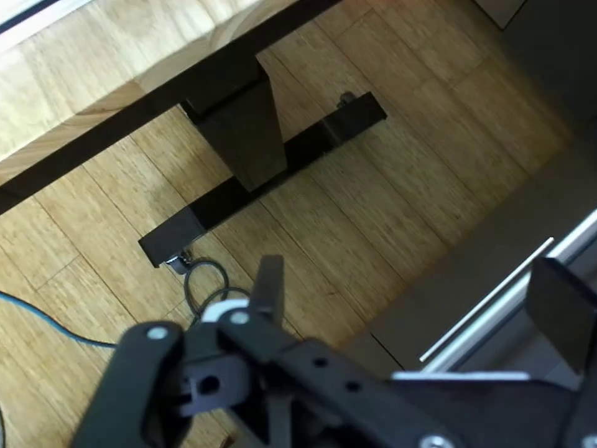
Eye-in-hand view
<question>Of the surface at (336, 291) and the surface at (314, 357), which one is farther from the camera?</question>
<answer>The surface at (336, 291).</answer>
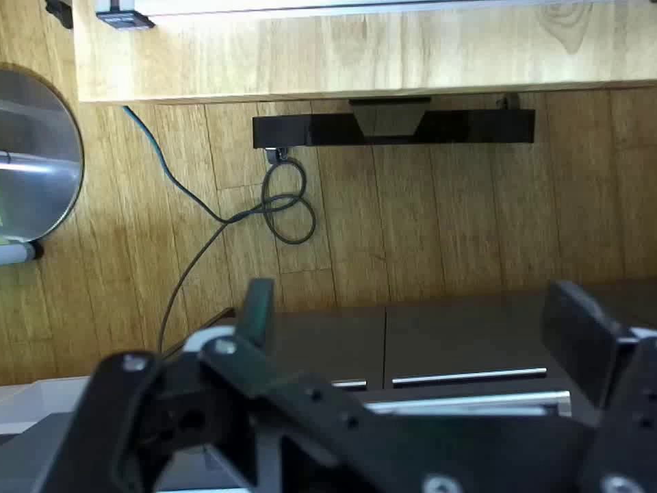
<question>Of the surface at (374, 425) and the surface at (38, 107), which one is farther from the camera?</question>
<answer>The surface at (38, 107).</answer>
